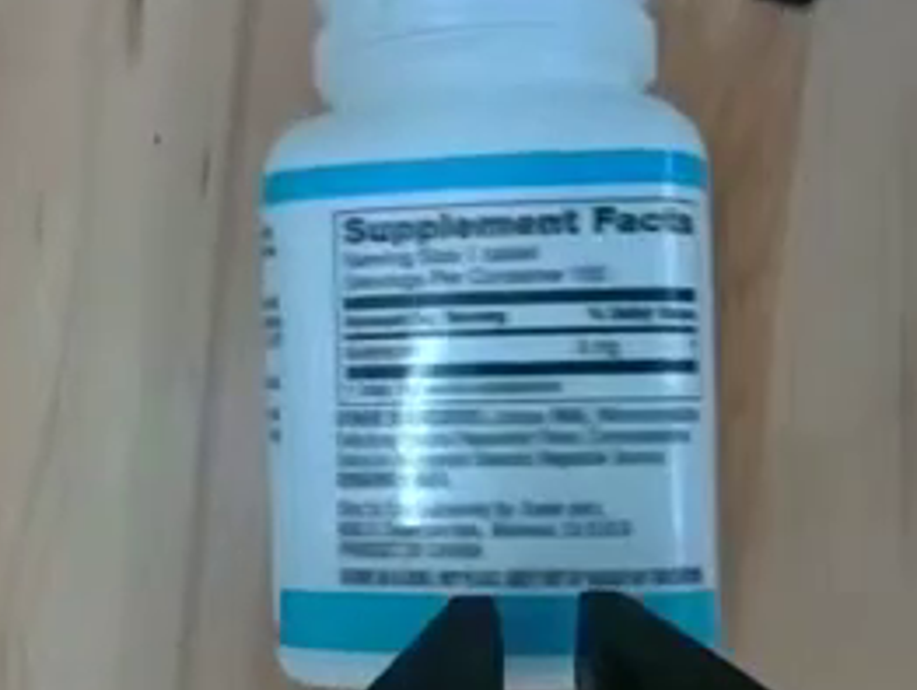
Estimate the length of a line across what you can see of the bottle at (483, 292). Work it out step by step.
Real size ≈ 4.5 cm
Opposite edges: (264, 299), (708, 286)
Apparent size = sqrt((708 - 264)^2 + (299 - 286)^2) = 444 px
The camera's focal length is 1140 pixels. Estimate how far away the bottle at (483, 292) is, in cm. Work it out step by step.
Depth = focal length * real size / apparent size = 1140 * 4.5 / 444 = 11.6 cm
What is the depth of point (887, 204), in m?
0.146
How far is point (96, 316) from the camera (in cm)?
16.6
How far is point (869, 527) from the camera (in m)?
0.148
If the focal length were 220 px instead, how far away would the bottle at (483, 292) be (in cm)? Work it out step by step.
Depth = focal length * real size / apparent size = 220 * 4.5 / 444 = 2.2 cm
